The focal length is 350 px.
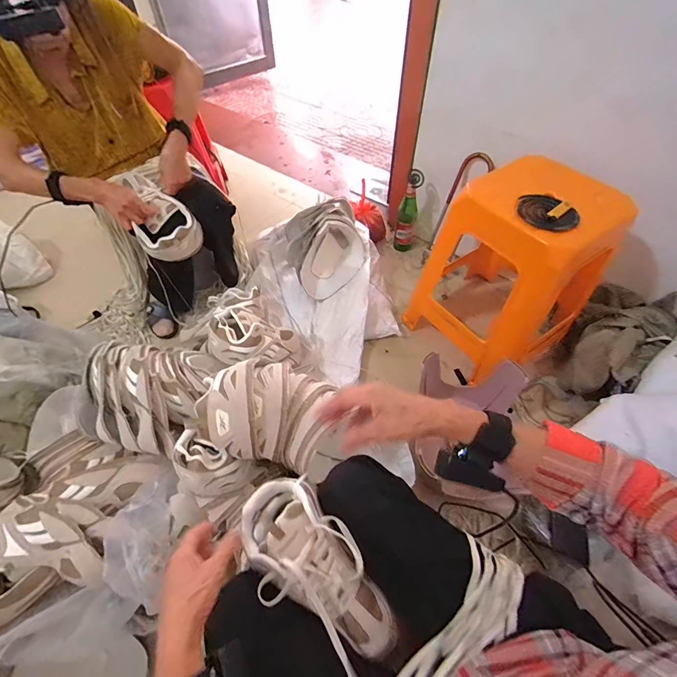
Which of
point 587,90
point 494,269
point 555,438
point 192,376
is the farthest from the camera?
point 494,269

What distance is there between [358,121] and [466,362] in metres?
1.796

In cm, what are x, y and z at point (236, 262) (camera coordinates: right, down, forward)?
(-35.4, -26.4, 122.4)

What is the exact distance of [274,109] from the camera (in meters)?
2.311

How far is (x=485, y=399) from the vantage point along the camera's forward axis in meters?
1.047

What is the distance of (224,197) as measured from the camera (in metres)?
0.941

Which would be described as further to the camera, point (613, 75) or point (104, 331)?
point (104, 331)

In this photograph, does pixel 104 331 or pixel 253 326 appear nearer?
pixel 253 326

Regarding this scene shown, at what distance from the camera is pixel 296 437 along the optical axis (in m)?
0.569

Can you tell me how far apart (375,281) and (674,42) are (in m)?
0.826

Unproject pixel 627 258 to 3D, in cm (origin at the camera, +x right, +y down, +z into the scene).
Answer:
(85.3, -23.7, 104.0)

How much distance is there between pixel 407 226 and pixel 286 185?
0.702 meters

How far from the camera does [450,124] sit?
1.349 meters

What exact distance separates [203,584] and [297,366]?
63.2cm

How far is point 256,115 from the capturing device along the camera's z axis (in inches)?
87.34

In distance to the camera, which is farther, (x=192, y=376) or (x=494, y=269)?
(x=494, y=269)

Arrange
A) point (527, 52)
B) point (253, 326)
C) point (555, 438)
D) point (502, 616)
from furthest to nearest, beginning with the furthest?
point (527, 52) > point (253, 326) > point (502, 616) > point (555, 438)

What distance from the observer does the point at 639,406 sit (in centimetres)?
83.8

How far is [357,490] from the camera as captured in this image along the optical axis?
0.546m

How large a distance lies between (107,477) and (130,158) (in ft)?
2.786

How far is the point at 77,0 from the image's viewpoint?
0.753 metres

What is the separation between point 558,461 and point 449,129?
1.400 metres

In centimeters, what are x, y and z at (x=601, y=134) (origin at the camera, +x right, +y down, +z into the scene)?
(76.5, -59.2, 102.4)
